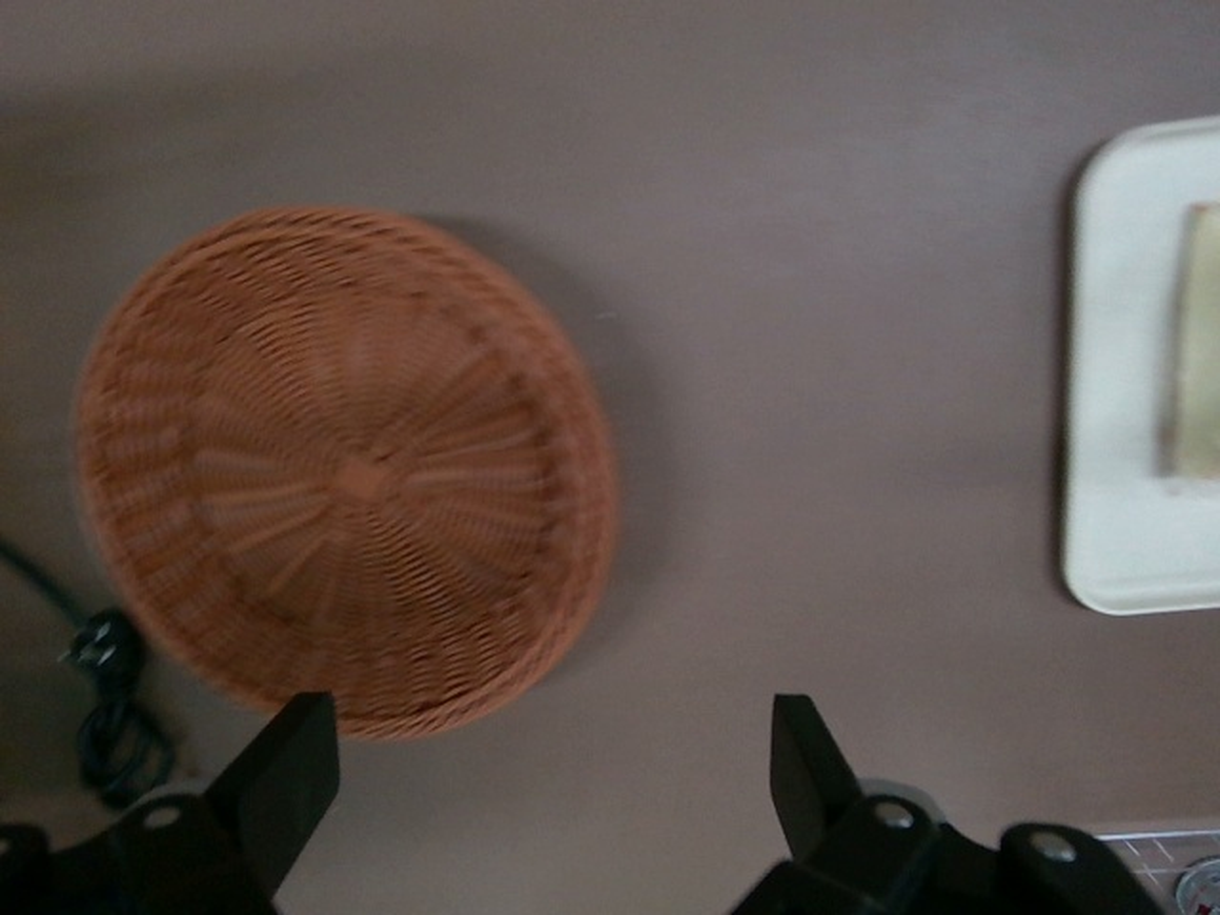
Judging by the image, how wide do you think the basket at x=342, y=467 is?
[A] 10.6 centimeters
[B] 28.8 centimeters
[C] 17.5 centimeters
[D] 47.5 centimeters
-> [B] 28.8 centimeters
